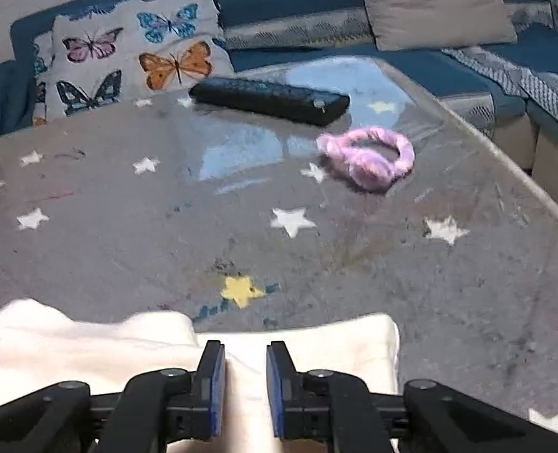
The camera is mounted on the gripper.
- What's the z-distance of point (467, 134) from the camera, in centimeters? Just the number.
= 33.5
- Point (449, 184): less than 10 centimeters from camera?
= No.
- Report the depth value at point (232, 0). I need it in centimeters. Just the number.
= 157.4
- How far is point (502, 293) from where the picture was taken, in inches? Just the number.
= 8.2
